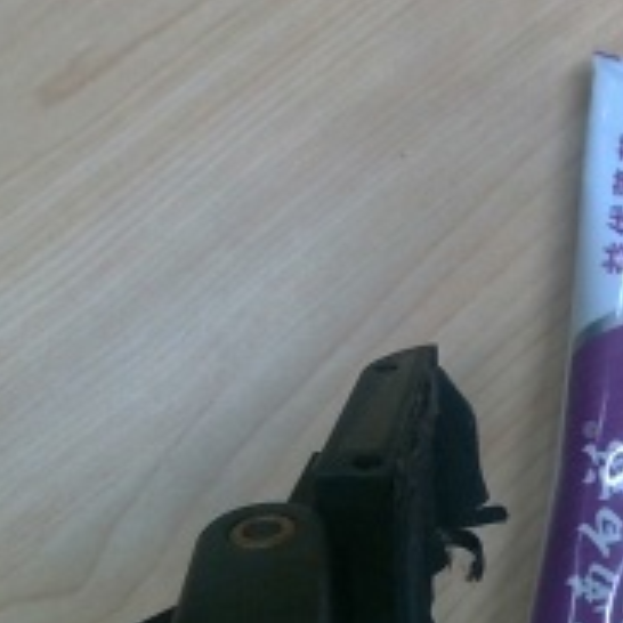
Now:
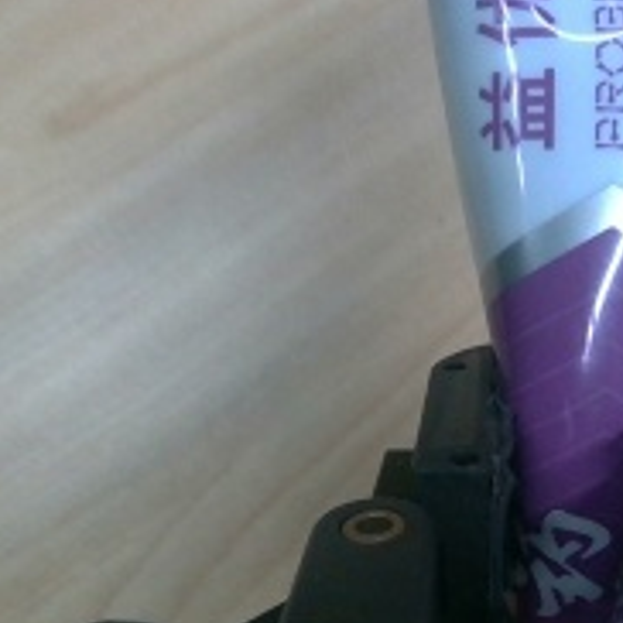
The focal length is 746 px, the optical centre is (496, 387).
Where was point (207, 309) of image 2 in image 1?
[188, 254]
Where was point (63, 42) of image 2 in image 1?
[49, 19]
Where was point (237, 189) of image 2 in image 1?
[212, 141]
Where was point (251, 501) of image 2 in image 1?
[236, 430]
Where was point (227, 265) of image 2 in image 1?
[205, 211]
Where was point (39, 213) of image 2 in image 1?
[35, 176]
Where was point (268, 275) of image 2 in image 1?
[243, 218]
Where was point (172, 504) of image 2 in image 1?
[164, 437]
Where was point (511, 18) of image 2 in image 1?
moved
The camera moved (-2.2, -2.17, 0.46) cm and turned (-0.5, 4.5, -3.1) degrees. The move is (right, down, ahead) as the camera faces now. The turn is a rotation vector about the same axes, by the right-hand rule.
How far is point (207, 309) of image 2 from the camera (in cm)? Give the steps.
Match in image 1: (188, 254)
Lens distortion: small
Corrected for the turn = (188, 254) rotated by (0.5, -4.5, 3.1) degrees = (125, 224)
Parallax in y = 224 − 309 = -85 px
Pixels from centre = 224 − 387 = -163 px
Depth = (focal length × move down − pixels from centre × move ahead) ÷ parallax = (746 × (-2.17) − (-163) × 0.46) ÷ (-85) = (-1618.82 − (-74.98)) ÷ (-85) = -1543.84 ÷ (-85) = 18.2 cm
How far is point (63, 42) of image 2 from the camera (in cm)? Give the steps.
Match in image 1: (49, 19)
Lens distortion: small
Corrected for the turn = (49, 19) rotated by (0.5, -4.5, 3.1) degrees = (-15, -35)
Parallax in x = -15 − 63 = -78 px
Pixels from centre = -15 − 496 = -511 px
Depth = (focal length × move right − pixels from centre × move ahead) ÷ parallax = (746 × (-2.2) − (-511) × 0.46) ÷ (-78) = (-1641.2 − (-235.06)) ÷ (-78) = -1406.14 ÷ (-78) = 18.0 cm
